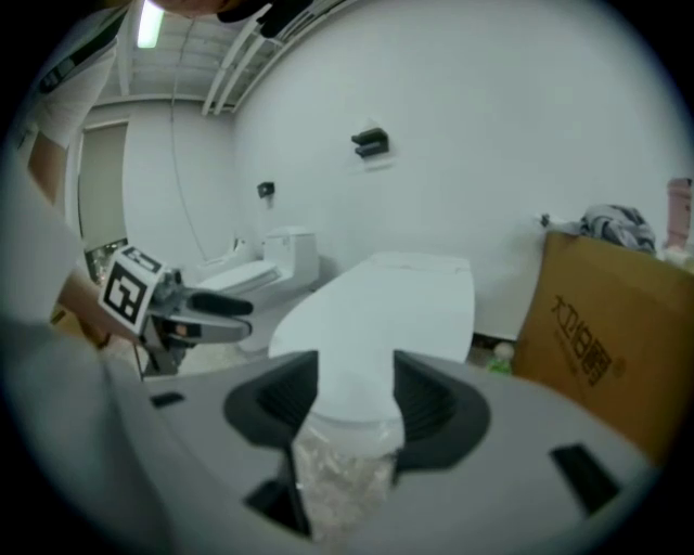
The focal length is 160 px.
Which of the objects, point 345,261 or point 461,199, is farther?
point 345,261

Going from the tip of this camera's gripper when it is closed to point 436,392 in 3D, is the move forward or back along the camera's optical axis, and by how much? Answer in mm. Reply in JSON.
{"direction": "back", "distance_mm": 43}

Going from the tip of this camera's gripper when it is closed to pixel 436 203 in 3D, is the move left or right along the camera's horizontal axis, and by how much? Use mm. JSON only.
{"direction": "right", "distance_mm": 412}

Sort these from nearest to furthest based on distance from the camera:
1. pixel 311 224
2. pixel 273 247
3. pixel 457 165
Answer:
pixel 457 165 < pixel 273 247 < pixel 311 224

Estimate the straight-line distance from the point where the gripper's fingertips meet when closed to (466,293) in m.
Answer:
0.38

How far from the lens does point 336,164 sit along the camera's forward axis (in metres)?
0.92

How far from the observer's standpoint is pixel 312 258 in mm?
1018

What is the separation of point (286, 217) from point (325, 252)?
558 millimetres

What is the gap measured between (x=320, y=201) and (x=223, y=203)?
188.4cm

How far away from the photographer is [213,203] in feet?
5.91

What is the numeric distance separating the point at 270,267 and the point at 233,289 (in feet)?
0.78

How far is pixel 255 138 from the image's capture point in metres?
1.41

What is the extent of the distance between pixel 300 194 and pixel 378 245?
0.77 meters

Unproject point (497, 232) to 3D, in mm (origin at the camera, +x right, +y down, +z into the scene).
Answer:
(634, -174, 550)

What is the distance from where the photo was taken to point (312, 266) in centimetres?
102.4

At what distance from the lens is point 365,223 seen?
0.94 metres

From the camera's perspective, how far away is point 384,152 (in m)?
0.73

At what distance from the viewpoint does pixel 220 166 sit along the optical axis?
5.771 ft

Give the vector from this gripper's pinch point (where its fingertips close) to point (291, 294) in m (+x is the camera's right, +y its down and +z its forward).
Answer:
(-0.349, 0.077, 0.851)

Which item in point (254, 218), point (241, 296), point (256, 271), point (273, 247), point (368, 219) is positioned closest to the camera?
point (241, 296)

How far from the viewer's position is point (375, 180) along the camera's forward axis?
0.82 m

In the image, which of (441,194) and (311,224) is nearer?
(441,194)

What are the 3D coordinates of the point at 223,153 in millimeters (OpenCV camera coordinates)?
(-1871, -1785, 1742)

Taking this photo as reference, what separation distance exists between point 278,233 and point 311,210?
328 mm

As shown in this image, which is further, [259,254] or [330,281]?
[259,254]

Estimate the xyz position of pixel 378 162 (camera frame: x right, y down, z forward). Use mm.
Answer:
(157, -595, 770)

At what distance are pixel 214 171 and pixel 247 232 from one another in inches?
41.83
